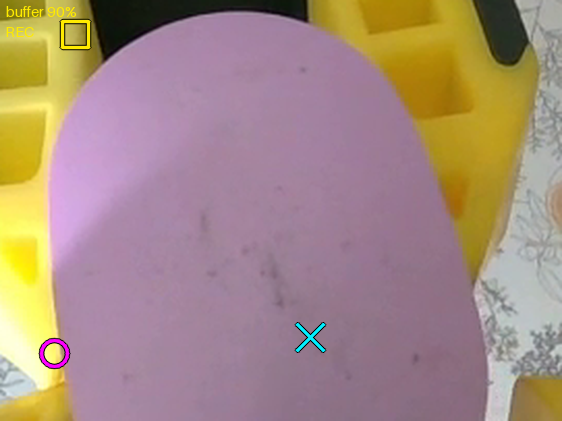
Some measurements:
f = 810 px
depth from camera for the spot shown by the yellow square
105 mm

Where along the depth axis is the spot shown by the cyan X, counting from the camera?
73 mm

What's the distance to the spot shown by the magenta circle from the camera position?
91 mm

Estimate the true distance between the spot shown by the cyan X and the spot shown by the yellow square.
55 mm

